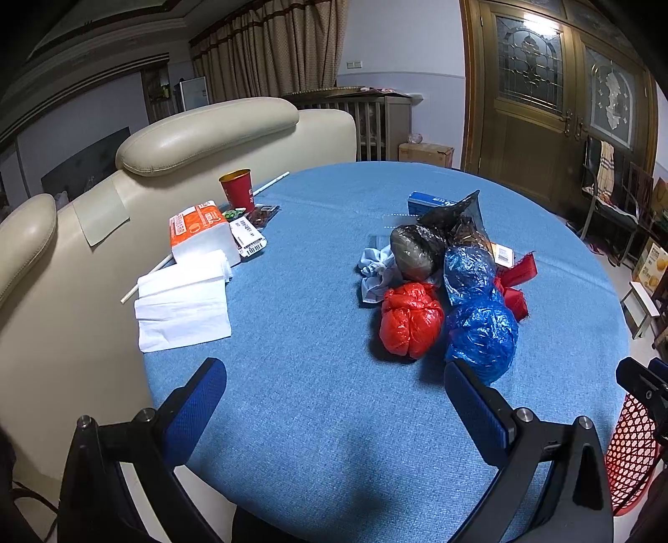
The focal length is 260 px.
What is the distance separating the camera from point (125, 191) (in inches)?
14.73

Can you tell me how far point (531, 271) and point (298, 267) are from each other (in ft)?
0.951

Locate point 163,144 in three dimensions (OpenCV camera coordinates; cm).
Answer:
(-34.4, -28.8, 37.7)

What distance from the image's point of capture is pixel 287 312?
0.280m

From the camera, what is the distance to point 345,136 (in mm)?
871

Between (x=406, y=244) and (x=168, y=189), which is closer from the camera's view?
(x=406, y=244)

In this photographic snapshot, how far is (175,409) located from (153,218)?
1.744 ft

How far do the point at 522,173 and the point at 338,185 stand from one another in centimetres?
239.7

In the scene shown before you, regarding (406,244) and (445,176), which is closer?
(406,244)

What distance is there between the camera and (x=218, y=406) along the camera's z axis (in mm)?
197

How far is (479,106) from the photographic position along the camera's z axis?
5.450ft

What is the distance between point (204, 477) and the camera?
0.474 ft

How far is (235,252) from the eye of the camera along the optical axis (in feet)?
1.132

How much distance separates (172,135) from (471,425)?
0.615 m

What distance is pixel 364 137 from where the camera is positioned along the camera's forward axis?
191.3cm

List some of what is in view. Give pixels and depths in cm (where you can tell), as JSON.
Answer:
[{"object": "dark bag", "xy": [418, 251], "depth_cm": 22.3}, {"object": "blue box", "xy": [426, 203]}, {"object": "orange tissue pack", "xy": [201, 230], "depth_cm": 30.1}, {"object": "red bag", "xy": [411, 320], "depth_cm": 20.6}, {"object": "blue bag", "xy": [480, 326], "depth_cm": 16.6}, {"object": "red cup", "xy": [238, 190], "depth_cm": 46.4}]

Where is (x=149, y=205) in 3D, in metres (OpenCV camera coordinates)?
(-0.386, -0.171, 0.419)

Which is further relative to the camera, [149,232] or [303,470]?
[149,232]
